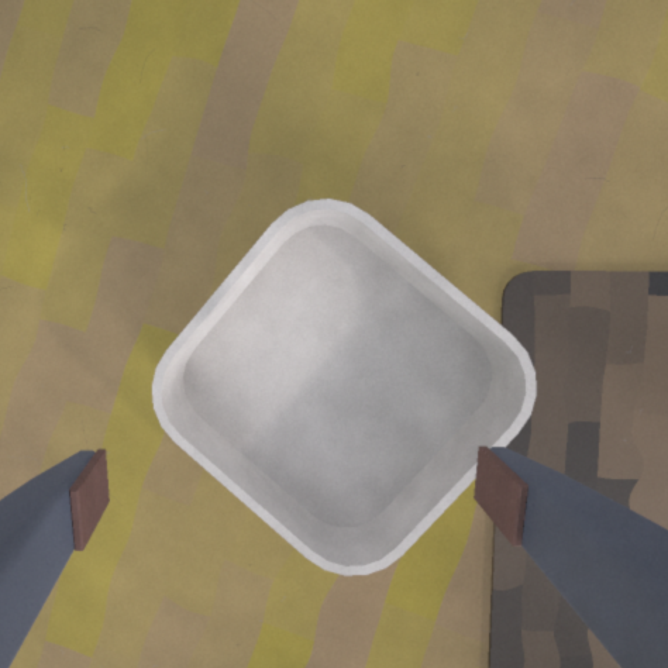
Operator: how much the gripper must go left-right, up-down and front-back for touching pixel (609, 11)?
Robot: Right 5.4 in / up 6.1 in / forward 4.1 in
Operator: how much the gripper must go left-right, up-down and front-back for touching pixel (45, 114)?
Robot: Left 4.2 in / up 4.6 in / forward 4.9 in
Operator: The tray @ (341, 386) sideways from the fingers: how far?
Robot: Right 1.1 in
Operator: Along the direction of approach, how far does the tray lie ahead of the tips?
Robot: Around 3.5 in
